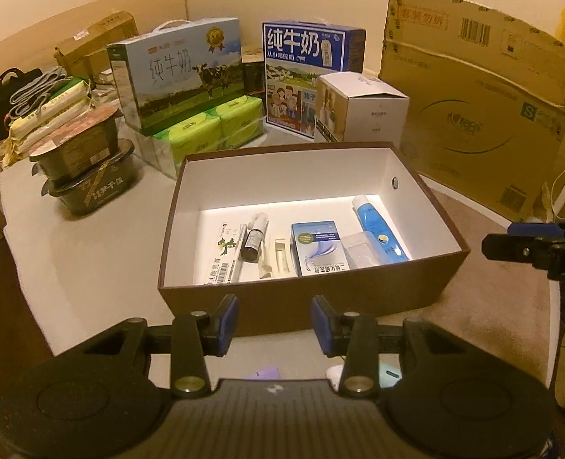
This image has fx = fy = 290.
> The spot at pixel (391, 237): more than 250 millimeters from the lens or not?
Yep
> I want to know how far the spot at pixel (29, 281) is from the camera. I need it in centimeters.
~37.8 centimeters
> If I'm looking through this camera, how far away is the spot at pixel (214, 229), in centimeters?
~47.1 centimeters
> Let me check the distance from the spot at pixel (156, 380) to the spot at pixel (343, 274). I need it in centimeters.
~24.8 centimeters
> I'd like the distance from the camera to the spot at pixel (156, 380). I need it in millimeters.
~285 millimeters
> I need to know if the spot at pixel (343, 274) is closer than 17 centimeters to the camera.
Nope
